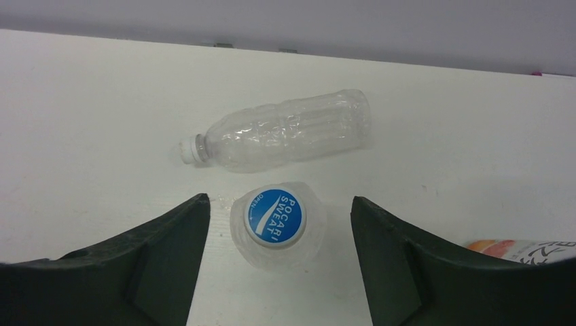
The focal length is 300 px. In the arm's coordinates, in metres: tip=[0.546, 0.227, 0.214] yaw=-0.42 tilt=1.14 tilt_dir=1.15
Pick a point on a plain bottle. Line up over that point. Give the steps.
Plain bottle: at (269, 135)
Spot straight below the gripper: (279, 198)
Offset right in the image ≈ -0.015 m
Offset up in the image ≈ 0.097 m
Image right, in the arm's axes = (cos(yaw), sin(yaw)) = (cos(-0.42), sin(-0.42)) = (0.913, -0.408)
Image up, in the arm's axes = (-sin(yaw), cos(yaw)) = (0.408, 0.913)
Move = offset right * image right + offset up * image up = -0.015 * (0.913, -0.408) + 0.097 * (0.408, 0.913) = (0.026, 0.095) m
Target = tip + move = (0.546, 0.227) + (0.026, 0.095) = (0.572, 0.322) m
Distance to move = sqrt(0.026^2 + 0.095^2) = 0.098 m
Already lined up (within 0.02 m)? 0.098 >= 0.02, so no
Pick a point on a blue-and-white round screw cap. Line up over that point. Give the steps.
Blue-and-white round screw cap: at (274, 214)
Spot straight below the gripper: (279, 198)
Offset right in the image ≈ -0.002 m
Offset up in the image ≈ -0.010 m
Image right, in the arm's axes = (cos(yaw), sin(yaw)) = (cos(-0.42), sin(-0.42)) = (0.913, -0.408)
Image up, in the arm's axes = (-sin(yaw), cos(yaw)) = (0.408, 0.913)
Move = offset right * image right + offset up * image up = -0.002 * (0.913, -0.408) + (-0.010) * (0.408, 0.913) = (-0.006, -0.008) m
Target = tip + move = (0.546, 0.227) + (-0.006, -0.008) = (0.540, 0.219) m
Distance to move = sqrt((-0.006)^2 + (-0.008)^2) = 0.010 m
Already lined up (within 0.02 m)? 0.010 < 0.02, so yes
